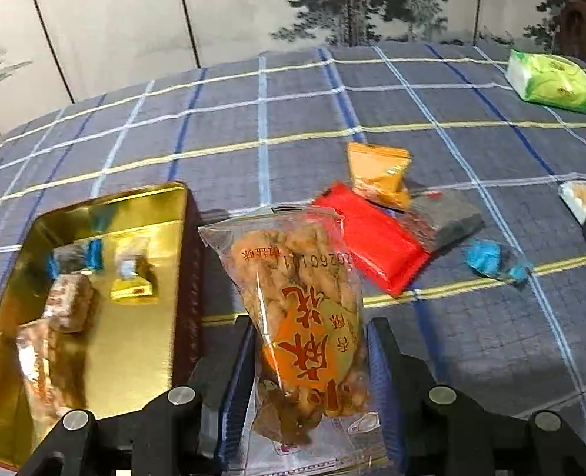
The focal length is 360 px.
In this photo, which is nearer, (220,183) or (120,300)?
(120,300)

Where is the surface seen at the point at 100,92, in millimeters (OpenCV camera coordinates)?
(-683, -506, 1077)

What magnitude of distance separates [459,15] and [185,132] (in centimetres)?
109.1

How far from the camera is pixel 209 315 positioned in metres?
0.264

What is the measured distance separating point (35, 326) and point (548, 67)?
0.686 m

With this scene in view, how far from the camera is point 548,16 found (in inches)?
37.73

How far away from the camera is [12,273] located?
250mm

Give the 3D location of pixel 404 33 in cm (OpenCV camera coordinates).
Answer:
(36.0, -67.8, 102.2)

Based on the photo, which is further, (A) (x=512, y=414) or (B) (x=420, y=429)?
(A) (x=512, y=414)

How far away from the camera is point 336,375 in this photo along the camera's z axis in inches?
3.99

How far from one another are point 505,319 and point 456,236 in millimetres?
77

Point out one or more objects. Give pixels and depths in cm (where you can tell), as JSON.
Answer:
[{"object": "clear snack bag", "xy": [304, 306]}, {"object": "gold tin", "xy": [126, 359], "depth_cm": 24.6}]

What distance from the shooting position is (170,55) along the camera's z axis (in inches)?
40.30

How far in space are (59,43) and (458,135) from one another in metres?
1.242

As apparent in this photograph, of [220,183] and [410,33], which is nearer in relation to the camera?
[220,183]

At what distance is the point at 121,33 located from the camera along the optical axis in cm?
93.4

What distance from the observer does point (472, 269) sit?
262 mm

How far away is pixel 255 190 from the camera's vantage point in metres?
0.352
